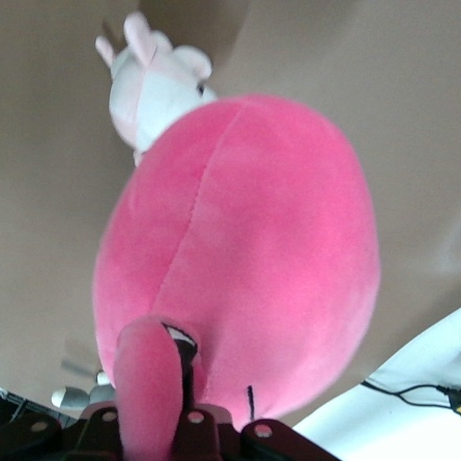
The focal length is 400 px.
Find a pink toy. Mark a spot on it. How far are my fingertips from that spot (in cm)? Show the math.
Where the fingertips would meet: at (163, 404), depth ≈ 16.4 cm
Pink toy: at (239, 240), depth ≈ 22.3 cm
Ahead = object depth - fingertip depth = 22.3 - 16.4 = 5.9 cm
Right of the fingertips ≈ 3.9 cm
Down from the fingertips ≈ -6.9 cm
Total distance = sqrt(ahead^2 + right^2 + down^2) = sqrt(5.9^2 + 3.9^2 + (-6.9)^2) = 9.9 cm
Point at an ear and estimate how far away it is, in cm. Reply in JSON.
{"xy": [142, 46], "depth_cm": 39.1}
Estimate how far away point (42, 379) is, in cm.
124.1
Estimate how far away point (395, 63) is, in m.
0.45
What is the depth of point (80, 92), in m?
0.57
